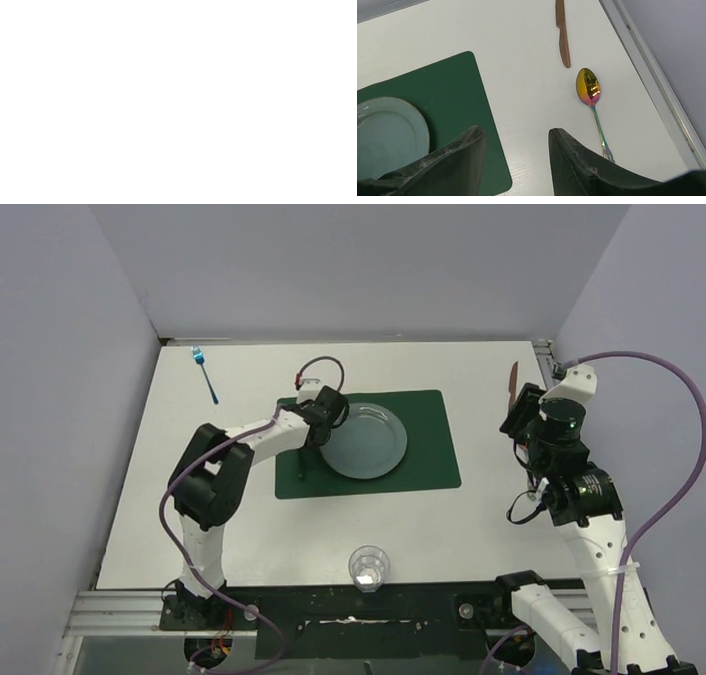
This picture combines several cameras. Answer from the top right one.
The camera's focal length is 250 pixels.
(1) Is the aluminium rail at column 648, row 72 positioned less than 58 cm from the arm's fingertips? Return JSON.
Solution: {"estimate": true}
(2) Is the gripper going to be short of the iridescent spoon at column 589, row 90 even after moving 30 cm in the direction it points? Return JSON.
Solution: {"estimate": false}
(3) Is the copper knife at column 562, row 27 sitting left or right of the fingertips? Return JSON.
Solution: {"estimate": "right"}
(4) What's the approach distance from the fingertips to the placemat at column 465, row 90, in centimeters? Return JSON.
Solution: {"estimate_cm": 25.5}
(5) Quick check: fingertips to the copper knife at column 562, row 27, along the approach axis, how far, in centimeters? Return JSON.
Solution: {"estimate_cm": 37.5}
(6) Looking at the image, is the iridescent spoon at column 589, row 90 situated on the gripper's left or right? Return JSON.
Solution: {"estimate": "right"}
